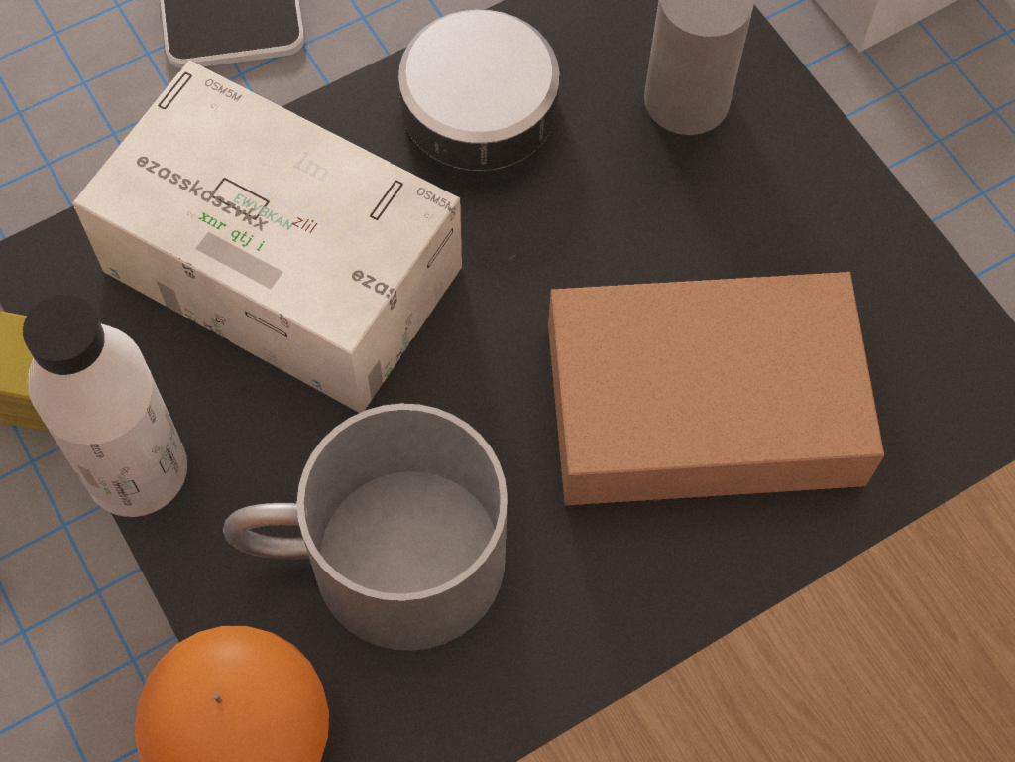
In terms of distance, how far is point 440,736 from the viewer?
0.726 metres

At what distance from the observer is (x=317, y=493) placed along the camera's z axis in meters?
0.723

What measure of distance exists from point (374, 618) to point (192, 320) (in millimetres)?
202

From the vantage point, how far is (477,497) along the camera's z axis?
0.767m

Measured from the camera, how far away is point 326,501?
744mm

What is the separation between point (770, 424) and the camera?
748 mm

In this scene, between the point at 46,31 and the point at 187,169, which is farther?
the point at 46,31

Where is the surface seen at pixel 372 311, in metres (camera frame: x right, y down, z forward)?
(-0.063, -0.032, 0.739)

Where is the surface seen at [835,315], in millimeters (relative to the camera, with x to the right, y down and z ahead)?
(159, -32, 773)

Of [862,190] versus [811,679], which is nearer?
[862,190]

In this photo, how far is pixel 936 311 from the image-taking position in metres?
0.821

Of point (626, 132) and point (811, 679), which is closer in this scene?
point (626, 132)

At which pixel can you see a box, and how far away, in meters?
(274, 233), 0.755 meters

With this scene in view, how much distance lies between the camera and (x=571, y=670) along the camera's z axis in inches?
29.12

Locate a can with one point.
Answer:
(479, 89)

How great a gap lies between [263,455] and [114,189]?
0.147 metres

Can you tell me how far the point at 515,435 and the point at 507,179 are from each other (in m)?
0.148

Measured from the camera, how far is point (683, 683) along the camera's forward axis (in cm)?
160.5

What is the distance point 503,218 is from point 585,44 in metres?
0.122
